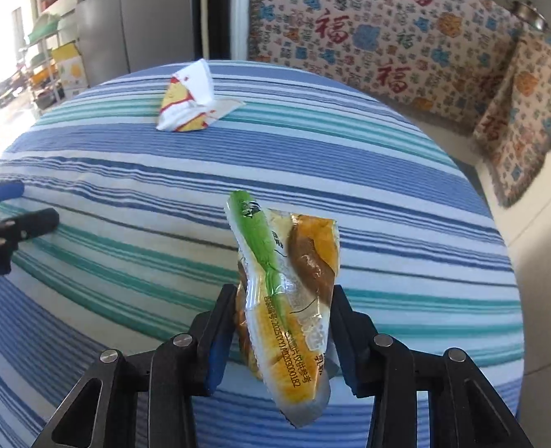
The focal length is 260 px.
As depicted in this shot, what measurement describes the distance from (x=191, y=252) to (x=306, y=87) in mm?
263

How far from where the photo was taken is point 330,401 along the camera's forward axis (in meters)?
0.096

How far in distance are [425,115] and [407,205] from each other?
0.858m

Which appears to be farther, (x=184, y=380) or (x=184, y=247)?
(x=184, y=247)

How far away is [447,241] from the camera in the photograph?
15.6cm

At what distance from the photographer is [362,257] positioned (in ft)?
0.472

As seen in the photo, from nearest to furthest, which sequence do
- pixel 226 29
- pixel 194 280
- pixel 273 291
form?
pixel 273 291 → pixel 194 280 → pixel 226 29

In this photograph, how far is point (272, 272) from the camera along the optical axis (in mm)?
90

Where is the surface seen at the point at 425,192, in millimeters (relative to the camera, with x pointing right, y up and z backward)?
(127, 26, -186)

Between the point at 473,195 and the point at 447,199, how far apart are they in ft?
0.158

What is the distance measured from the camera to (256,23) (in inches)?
27.74

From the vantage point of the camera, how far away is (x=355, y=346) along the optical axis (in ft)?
0.245

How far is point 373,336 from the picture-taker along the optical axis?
78 millimetres

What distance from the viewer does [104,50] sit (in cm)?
84.0

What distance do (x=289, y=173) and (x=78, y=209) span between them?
16.4 centimetres

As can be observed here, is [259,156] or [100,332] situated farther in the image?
[259,156]

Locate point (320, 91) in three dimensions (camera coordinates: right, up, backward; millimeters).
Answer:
(56, 169, -289)

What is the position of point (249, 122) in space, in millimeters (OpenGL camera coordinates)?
(-25, 95, -225)

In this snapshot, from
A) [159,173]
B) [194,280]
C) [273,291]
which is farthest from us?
[159,173]

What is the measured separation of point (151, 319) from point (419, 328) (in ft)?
0.475

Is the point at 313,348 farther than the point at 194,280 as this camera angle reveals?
No

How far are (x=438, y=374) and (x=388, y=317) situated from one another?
61 mm

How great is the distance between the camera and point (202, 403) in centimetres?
9.1
